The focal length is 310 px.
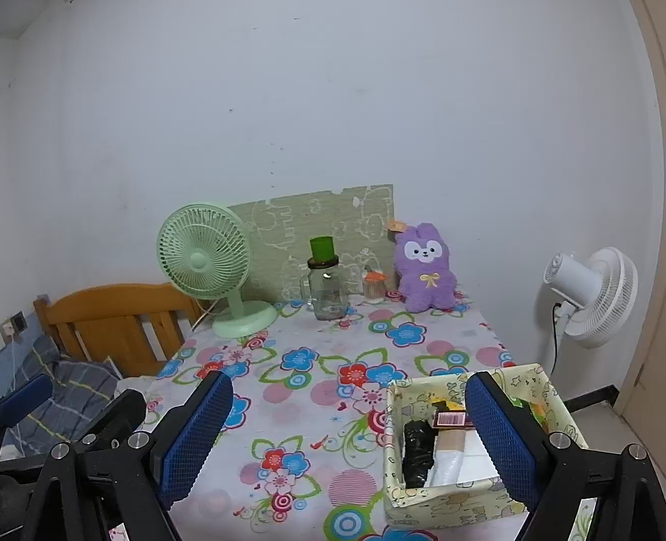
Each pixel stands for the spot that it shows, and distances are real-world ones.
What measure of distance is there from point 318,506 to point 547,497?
1.088 ft

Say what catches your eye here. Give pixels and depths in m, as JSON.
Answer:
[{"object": "purple plush rabbit", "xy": [424, 269], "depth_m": 0.692}, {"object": "yellow patterned fabric box", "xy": [444, 502], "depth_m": 0.197}]

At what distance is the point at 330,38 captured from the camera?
634mm

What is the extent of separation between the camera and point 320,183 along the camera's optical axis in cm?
76.6

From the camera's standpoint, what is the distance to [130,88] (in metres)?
0.679

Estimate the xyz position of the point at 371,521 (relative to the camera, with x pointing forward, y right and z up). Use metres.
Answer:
(0.254, 0.038, -0.270)

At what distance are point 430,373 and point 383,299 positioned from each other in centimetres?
31.1

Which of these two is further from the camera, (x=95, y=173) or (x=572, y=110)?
(x=95, y=173)

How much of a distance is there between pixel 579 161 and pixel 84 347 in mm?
1901

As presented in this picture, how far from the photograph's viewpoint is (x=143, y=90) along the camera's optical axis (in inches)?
26.92

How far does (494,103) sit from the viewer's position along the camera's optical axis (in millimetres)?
657

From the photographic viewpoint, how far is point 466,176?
731 millimetres

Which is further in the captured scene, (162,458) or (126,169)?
(126,169)

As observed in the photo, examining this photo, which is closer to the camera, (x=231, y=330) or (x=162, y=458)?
(x=162, y=458)

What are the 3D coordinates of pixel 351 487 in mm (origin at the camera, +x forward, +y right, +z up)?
(303, 19, -256)

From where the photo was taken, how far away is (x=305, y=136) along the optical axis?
728mm

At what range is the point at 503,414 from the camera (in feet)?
0.252

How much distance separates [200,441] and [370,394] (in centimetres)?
42.4
